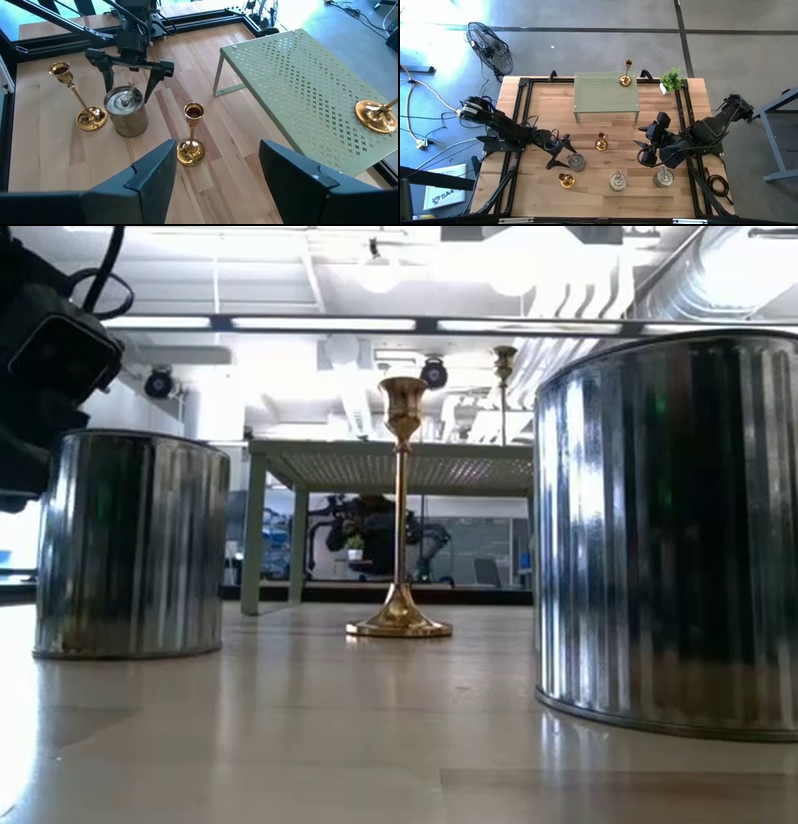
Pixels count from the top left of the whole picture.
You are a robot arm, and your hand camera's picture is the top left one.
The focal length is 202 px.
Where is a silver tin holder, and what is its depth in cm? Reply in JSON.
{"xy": [126, 111], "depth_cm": 38.9}
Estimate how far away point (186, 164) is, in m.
0.422
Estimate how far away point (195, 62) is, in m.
0.608
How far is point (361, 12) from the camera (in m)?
2.645
